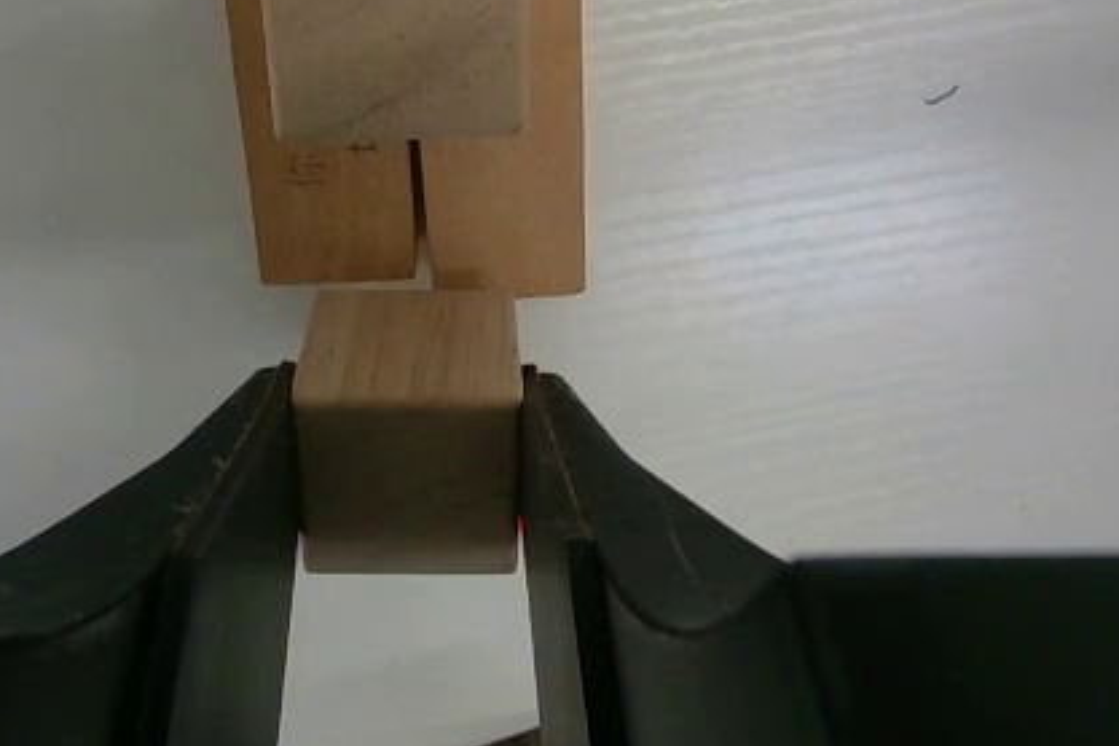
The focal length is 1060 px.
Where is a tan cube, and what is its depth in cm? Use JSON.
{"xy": [406, 473], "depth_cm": 13.8}
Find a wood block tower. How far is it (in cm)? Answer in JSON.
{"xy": [395, 4], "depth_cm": 11.8}
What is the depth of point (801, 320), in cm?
18.6
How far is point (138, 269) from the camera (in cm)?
18.0
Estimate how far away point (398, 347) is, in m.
0.14
